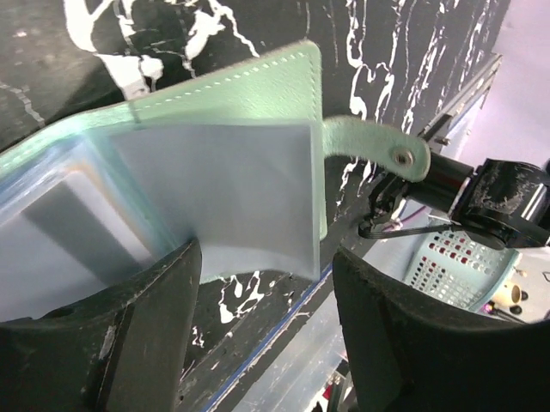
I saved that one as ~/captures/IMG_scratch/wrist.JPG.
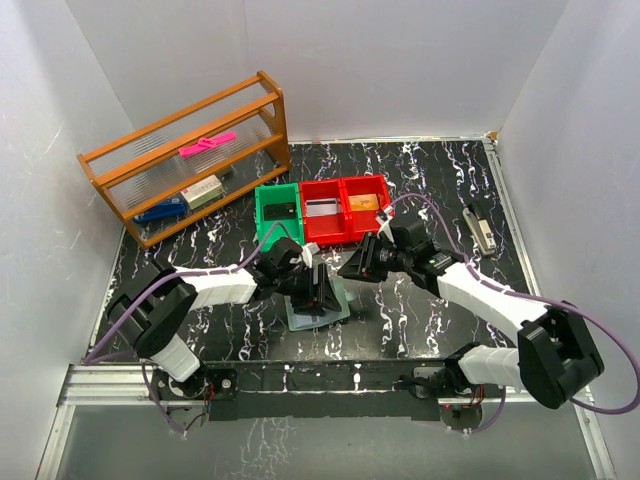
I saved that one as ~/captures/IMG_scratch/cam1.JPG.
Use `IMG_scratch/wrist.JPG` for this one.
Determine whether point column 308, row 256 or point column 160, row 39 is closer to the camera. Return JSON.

{"estimate": "point column 160, row 39"}

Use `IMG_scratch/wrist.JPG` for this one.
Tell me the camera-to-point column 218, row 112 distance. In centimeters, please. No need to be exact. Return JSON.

{"estimate_cm": 11}

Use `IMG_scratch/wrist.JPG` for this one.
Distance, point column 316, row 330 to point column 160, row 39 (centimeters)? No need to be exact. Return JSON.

{"estimate_cm": 39}

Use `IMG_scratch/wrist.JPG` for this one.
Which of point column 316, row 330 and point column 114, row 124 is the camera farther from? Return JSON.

{"estimate": "point column 316, row 330"}

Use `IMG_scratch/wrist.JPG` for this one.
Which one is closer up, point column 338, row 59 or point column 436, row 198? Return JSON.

{"estimate": "point column 338, row 59"}

